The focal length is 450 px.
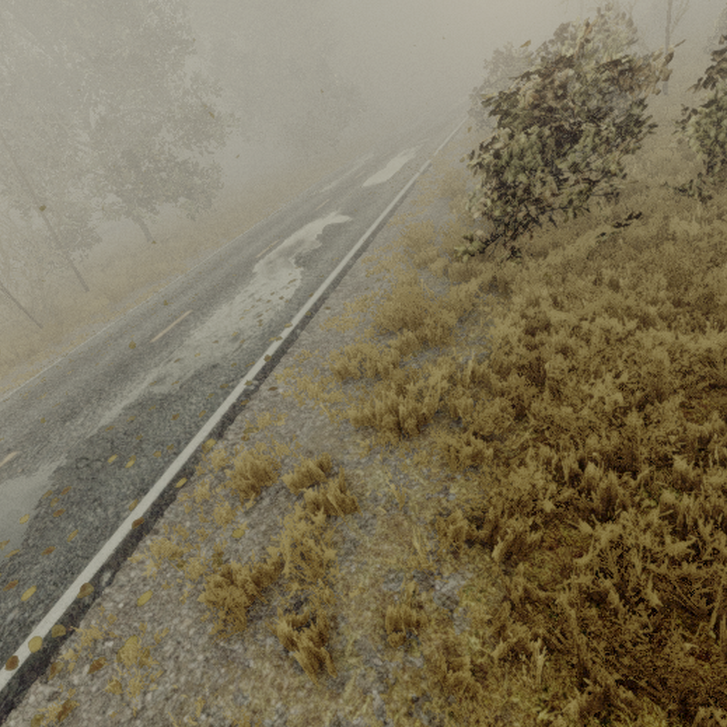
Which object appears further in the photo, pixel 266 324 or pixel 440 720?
pixel 266 324

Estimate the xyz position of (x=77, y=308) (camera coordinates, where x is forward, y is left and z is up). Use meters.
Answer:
(15.23, 10.13, 1.93)

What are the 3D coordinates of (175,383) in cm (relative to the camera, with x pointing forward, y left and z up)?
(756, 326, -34)

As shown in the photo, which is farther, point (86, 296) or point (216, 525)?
point (86, 296)

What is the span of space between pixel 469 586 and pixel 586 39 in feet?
24.2

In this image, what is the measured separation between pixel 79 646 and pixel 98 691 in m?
0.55

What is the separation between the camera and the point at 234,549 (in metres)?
4.37

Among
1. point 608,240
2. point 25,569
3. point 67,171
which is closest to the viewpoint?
point 25,569

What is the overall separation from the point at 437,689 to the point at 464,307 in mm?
5069

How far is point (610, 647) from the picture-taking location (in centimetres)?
289

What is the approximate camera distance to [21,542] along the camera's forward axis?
5.06 metres

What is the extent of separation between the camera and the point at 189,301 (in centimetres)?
1170

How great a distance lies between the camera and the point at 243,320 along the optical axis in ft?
30.5

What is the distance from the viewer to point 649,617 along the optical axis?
3.13 meters

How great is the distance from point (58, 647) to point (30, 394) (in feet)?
24.6

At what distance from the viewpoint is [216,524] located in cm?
474

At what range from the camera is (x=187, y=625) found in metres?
3.80

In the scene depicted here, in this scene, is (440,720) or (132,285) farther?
(132,285)

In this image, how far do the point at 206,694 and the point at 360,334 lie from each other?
17.6 ft

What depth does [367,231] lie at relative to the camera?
12.6 metres

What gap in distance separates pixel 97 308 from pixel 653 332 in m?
16.4

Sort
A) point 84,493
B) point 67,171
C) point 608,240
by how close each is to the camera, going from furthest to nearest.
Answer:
point 67,171 > point 608,240 > point 84,493

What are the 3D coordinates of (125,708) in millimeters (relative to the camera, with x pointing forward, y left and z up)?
(3344, 1830, -2634)
